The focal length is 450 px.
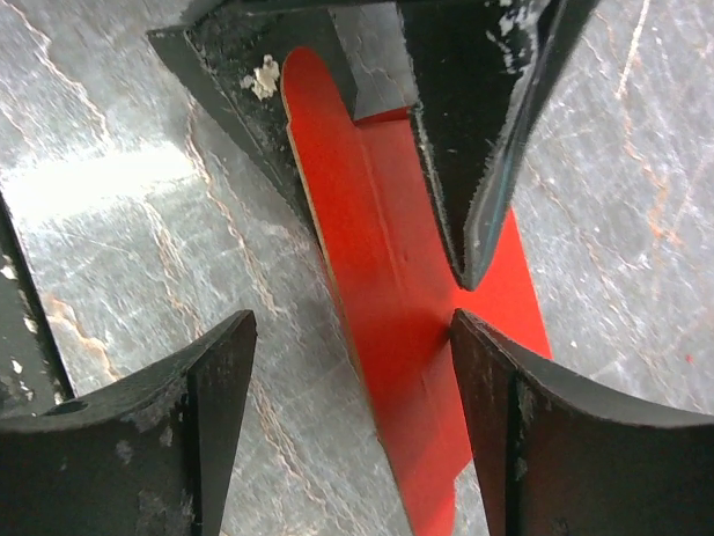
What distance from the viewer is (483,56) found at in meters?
0.072

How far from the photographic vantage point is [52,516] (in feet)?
0.179

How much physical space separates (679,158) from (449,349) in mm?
212

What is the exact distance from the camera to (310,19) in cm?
13.2

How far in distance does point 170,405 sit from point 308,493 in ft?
0.411

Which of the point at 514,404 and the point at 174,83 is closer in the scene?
the point at 514,404

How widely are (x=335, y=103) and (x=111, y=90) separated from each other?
3.32 inches

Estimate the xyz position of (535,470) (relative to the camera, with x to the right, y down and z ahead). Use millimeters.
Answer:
(32, 36, 80)

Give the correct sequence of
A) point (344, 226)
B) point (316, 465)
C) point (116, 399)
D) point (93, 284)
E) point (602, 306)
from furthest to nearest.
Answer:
point (602, 306) → point (316, 465) → point (93, 284) → point (344, 226) → point (116, 399)

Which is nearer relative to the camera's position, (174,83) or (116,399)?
(116,399)

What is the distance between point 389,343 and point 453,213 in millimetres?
56

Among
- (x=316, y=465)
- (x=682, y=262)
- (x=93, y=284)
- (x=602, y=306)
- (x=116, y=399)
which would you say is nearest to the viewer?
(x=116, y=399)

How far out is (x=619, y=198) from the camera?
248mm

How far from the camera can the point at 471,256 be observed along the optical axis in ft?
0.376

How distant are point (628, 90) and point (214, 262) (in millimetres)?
242

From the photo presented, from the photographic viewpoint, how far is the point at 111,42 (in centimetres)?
16.0

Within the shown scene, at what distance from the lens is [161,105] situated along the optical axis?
16.6 centimetres

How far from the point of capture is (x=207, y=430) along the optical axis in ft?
0.327

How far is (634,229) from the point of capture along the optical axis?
9.92 inches

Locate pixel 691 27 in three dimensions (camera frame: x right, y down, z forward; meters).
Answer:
(0.202, -0.145, 0.270)

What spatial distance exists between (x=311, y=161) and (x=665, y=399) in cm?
25.6

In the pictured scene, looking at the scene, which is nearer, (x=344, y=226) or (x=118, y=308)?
(x=344, y=226)

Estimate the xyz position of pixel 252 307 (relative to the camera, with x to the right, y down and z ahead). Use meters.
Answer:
(-0.041, 0.015, 0.178)
